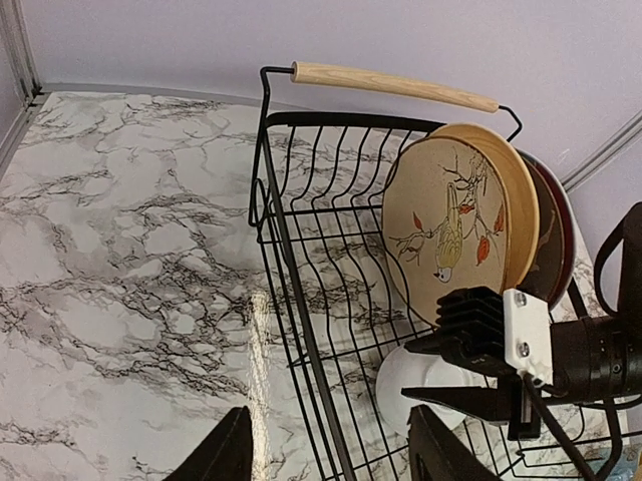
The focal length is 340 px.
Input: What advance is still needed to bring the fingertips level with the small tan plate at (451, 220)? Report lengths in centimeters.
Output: 24.6
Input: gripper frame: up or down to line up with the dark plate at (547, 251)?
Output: down
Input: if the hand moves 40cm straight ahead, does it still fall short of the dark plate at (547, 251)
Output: no
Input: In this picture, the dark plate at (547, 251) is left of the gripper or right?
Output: right
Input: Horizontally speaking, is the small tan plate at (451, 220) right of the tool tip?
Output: yes
